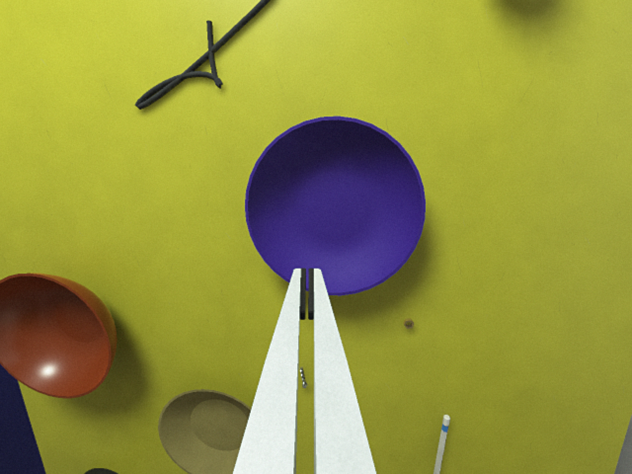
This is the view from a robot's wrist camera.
Prompt: What depth would a depth sensor at the camera report for the nut at column 408, row 326?
Response: 33.5 cm.

Prompt: How far off is pixel column 51, row 318 from the hand's fingertips?
Response: 43.6 cm.

Prompt: Check whether the pencil at column 441, row 443 sits less than 76 cm away from the jaw tips. True or false?
Response: True.

Prompt: Sideways adjustment for the nut at column 408, row 326?
Response: 10.6 cm to the right.

Prompt: Robot, how far are your fingertips from the plate at column 203, row 431?
Response: 40.1 cm.

Prompt: Should the TCP slide left or right to align with the bowl at column 54, row 335?
Response: Left.

